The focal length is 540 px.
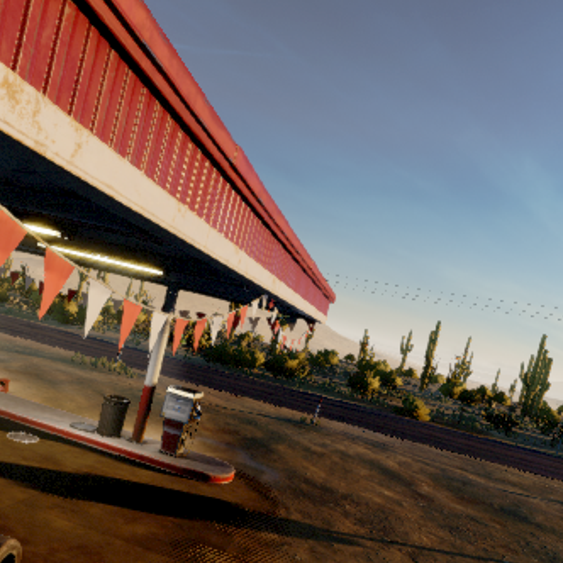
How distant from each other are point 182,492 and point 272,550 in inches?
95.5

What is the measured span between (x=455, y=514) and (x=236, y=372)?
66.5 ft

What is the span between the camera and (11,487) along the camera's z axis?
8269 mm

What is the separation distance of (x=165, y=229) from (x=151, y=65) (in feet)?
3.26

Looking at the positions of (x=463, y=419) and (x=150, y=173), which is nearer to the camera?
(x=150, y=173)

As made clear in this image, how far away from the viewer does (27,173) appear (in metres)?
4.37

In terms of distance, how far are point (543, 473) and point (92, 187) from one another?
2250cm

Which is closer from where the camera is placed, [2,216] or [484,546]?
[2,216]

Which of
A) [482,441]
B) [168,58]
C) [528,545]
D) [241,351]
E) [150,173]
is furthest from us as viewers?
[241,351]

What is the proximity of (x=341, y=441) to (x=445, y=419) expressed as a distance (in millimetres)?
15939

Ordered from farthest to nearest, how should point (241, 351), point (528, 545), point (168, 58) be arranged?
point (241, 351)
point (528, 545)
point (168, 58)

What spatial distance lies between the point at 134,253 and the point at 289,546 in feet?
18.4

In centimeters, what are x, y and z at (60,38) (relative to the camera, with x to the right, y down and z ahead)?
(-85, -91, 214)

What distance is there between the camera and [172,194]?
3403mm

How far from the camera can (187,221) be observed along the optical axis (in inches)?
145

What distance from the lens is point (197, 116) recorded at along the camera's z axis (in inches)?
129

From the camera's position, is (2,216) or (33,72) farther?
(2,216)

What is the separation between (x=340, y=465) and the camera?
49.9ft

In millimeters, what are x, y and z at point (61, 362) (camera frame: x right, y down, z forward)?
(-8896, 3303, 21041)

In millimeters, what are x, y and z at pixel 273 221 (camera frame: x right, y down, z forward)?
(-103, -591, 5797)

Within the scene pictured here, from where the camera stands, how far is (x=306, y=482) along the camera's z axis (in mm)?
12988

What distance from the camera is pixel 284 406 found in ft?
73.8

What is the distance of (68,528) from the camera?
24.4 feet
